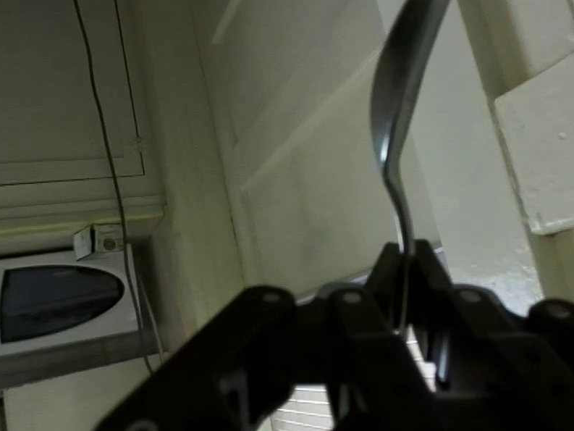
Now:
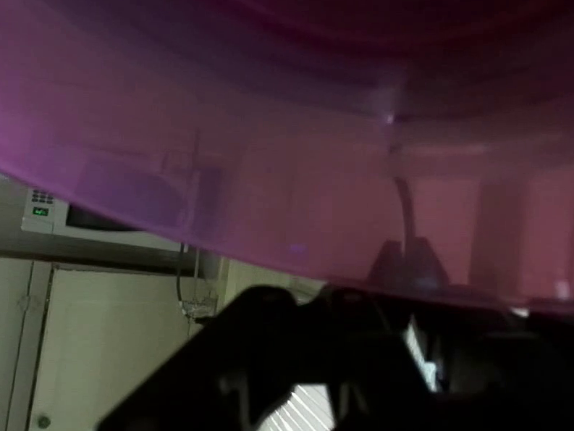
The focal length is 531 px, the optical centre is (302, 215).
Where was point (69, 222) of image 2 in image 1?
[4, 339]
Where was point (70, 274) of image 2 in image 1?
[22, 390]
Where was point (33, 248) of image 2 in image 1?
out of view
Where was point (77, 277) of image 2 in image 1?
[31, 391]
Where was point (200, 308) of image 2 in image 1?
hidden
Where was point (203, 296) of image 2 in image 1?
hidden
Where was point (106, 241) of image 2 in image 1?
[50, 347]
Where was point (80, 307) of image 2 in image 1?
[45, 423]
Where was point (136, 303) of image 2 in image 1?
[105, 397]
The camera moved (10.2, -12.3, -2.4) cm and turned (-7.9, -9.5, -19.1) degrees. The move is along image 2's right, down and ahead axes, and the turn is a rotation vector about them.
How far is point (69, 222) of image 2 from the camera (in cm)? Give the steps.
Same point in image 1: (4, 339)
Lens distortion: small
With the camera's turn undone = (4, 339) rotated by (7.9, 9.5, 19.1) degrees = (102, 178)
Parallax in y = 178 - 222 = -44 px
Pixels from centre = 178 - 215 = -37 px
Depth = (focal length * move down - pixels from centre * move ahead) / parallax = (531 * (-12.3) - (-37) * (-2.4)) / (-44) = (-6531.3 - 88.8) / (-44) = -6620.1 / (-44) = 150.5 cm
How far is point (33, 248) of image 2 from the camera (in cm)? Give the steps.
Same point in image 1: out of view, so can't triangulate
Depth: about 153.5 cm
